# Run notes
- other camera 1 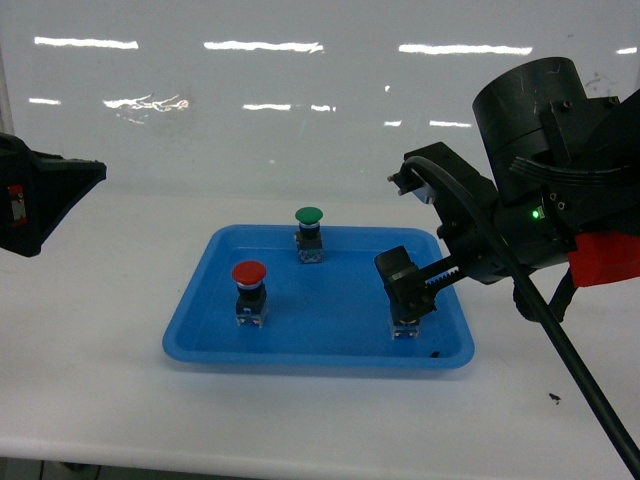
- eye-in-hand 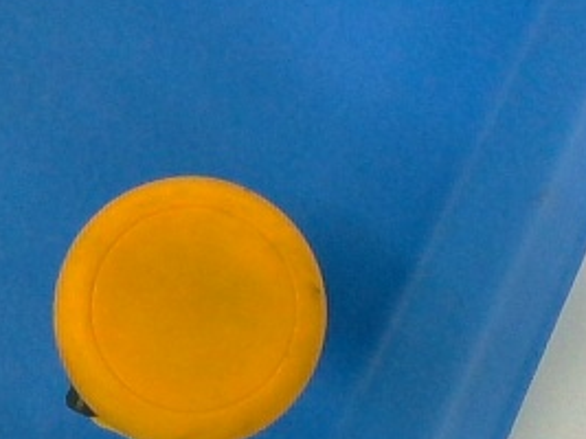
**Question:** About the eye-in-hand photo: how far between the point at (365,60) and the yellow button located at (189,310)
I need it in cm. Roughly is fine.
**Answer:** Around 11 cm.

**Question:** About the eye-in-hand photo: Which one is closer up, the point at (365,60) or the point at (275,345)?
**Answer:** The point at (275,345).

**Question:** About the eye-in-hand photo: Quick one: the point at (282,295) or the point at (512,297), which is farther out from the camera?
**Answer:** The point at (512,297).

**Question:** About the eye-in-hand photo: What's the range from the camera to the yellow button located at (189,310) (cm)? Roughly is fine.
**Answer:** Around 12 cm.

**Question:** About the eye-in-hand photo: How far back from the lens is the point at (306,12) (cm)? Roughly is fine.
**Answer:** Around 21 cm.

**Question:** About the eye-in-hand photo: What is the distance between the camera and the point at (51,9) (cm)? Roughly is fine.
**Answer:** Around 20 cm.

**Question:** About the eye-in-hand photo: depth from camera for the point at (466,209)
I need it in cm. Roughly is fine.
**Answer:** Around 21 cm.

